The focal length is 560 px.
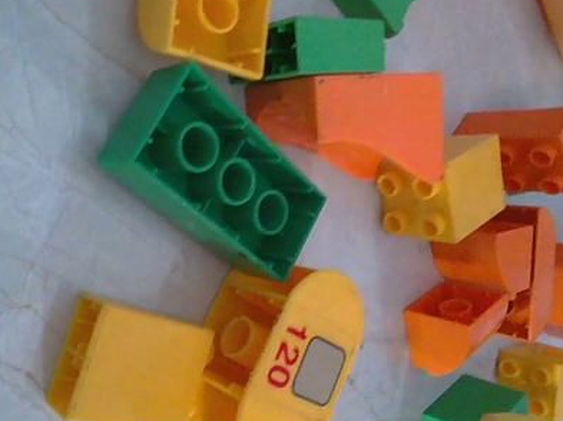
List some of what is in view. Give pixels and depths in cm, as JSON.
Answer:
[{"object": "yellow brick", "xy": [132, 367], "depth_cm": 14.5}, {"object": "long green brick", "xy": [212, 166], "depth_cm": 15.6}]

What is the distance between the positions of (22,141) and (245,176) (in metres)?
0.06

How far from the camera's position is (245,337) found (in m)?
0.17

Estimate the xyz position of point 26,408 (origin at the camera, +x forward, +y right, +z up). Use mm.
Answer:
(141, -68, -53)

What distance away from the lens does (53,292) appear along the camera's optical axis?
14.5 cm

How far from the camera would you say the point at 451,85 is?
26.5cm

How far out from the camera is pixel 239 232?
0.567 ft

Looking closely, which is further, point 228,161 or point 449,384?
point 449,384

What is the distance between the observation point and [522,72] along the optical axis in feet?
1.01

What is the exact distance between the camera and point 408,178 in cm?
22.2

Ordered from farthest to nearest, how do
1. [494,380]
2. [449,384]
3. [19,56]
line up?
[494,380] → [449,384] → [19,56]

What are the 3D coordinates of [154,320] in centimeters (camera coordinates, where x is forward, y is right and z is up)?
(14.9, -3.5, -3.0)

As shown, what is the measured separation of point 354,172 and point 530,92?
0.15 m

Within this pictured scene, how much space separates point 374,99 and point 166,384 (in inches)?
4.16

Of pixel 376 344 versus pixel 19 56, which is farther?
pixel 376 344

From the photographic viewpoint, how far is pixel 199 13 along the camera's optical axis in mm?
144

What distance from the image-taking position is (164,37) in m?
0.14

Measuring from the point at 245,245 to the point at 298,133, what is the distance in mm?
38
